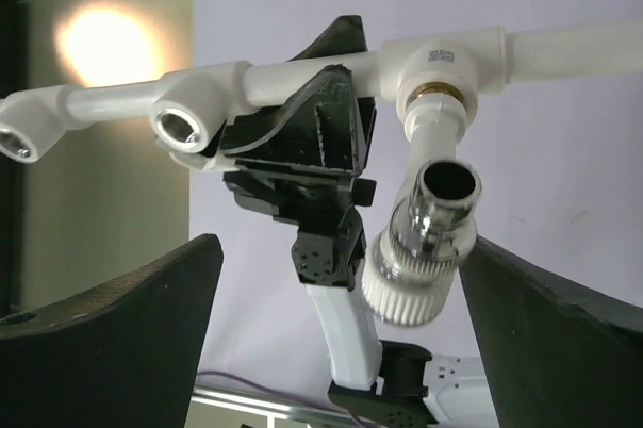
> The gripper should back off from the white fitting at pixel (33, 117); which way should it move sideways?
right
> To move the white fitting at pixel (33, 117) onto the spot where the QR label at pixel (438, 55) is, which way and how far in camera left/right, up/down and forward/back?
right: 27.3 cm; up: 1.1 cm; back: 9.6 cm
